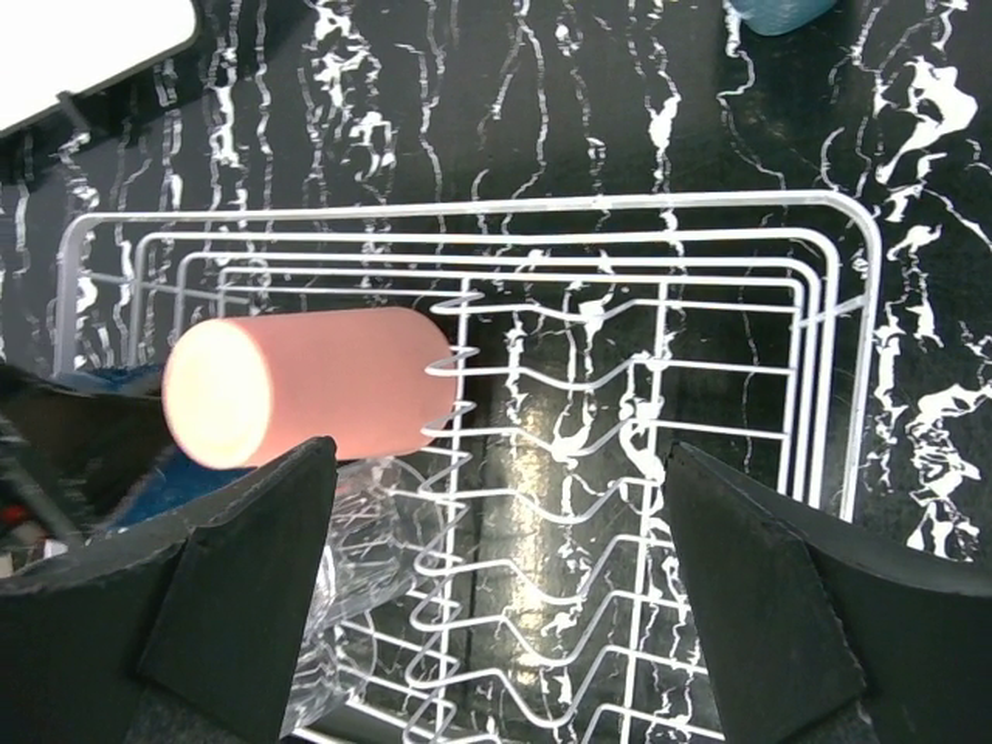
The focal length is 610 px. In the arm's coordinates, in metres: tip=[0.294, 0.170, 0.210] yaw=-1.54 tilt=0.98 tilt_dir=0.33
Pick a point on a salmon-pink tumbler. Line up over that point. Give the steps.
Salmon-pink tumbler: at (264, 383)
Spot straight below the gripper: (646, 430)
Gap right in the image ≈ -0.114 m
Gap up in the image ≈ 0.023 m
Image right, in the arm's axes = (cos(yaw), sin(yaw)) = (cos(-1.54), sin(-1.54)) = (0.031, -1.000)
Image up, in the arm's axes = (-sin(yaw), cos(yaw)) = (1.000, 0.031)
Move = gap right × image right + gap up × image up = -0.114 × (0.031, -1.000) + 0.023 × (1.000, 0.031) = (0.019, 0.115) m
Target = tip + move = (0.294, 0.170) + (0.019, 0.115) = (0.313, 0.285) m
Length of the move = √(0.019² + 0.115²) = 0.117 m
Lined up before moving (within 0.02 m)? 0.117 ≥ 0.02, so no
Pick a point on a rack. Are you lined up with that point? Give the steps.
Rack: at (625, 298)
Spot straight below the gripper: (646, 430)
Gap right in the image ≈ -0.010 m
Gap up in the image ≈ 0.072 m
Image right, in the arm's axes = (cos(yaw), sin(yaw)) = (cos(-1.54), sin(-1.54)) = (0.031, -1.000)
Image up, in the arm's axes = (-sin(yaw), cos(yaw)) = (1.000, 0.031)
Move = gap right × image right + gap up × image up = -0.010 × (0.031, -1.000) + 0.072 × (1.000, 0.031) = (0.072, 0.012) m
Target = tip + move = (0.294, 0.170) + (0.072, 0.012) = (0.366, 0.182) m
Length of the move = √(0.072² + 0.012²) = 0.073 m
Lined up (within 0.02 m)? 0.073 ≥ 0.02, so no
